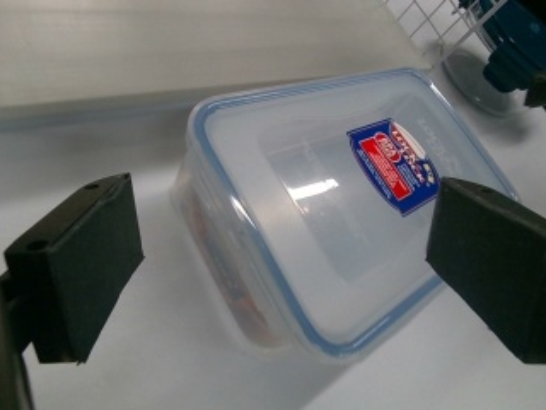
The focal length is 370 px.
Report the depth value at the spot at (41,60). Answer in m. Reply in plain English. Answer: The range from the camera to the spot at (41,60) is 0.195 m.
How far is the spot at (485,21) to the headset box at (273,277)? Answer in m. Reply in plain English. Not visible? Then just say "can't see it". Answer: can't see it
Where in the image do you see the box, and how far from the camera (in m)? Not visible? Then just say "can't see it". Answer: (307,195), 0.163 m
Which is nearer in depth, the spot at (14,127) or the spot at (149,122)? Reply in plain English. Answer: Measured from the camera, the closer of the spot at (14,127) and the spot at (149,122) is the spot at (14,127).
